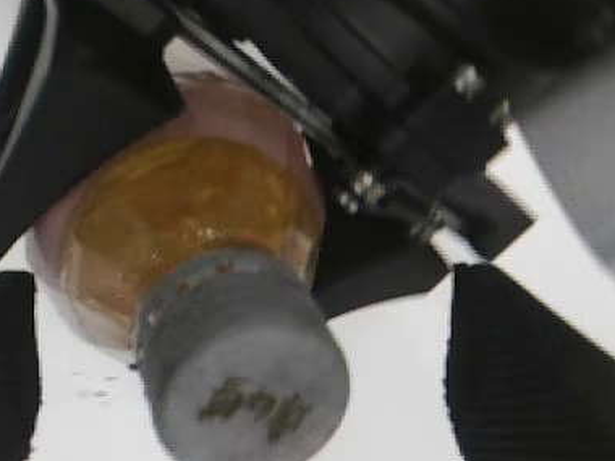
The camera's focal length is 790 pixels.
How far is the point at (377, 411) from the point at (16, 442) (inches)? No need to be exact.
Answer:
13
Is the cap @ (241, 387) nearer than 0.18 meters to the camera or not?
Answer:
Yep.
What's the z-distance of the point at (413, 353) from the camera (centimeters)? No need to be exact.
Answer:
42
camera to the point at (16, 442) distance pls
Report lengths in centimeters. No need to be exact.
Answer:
11
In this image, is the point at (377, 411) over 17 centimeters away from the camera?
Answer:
Yep.
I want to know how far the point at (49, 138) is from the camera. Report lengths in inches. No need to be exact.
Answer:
5
